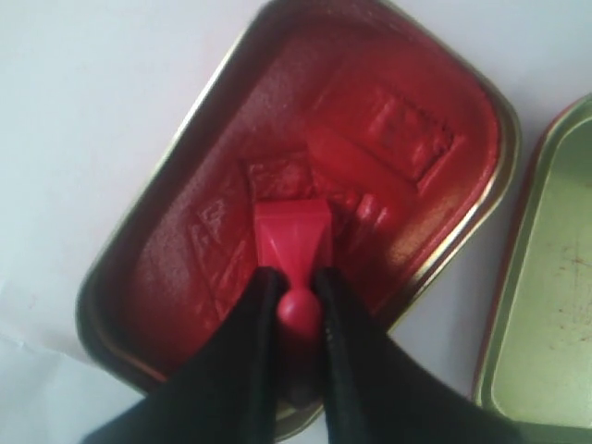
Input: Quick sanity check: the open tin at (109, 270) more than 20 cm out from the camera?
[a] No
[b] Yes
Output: a
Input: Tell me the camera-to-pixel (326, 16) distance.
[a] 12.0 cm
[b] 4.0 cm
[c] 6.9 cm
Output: a
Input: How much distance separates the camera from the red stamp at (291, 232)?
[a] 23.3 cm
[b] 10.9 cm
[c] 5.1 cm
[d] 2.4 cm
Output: b
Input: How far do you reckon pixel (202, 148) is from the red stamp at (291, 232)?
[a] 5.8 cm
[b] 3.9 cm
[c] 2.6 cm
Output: b
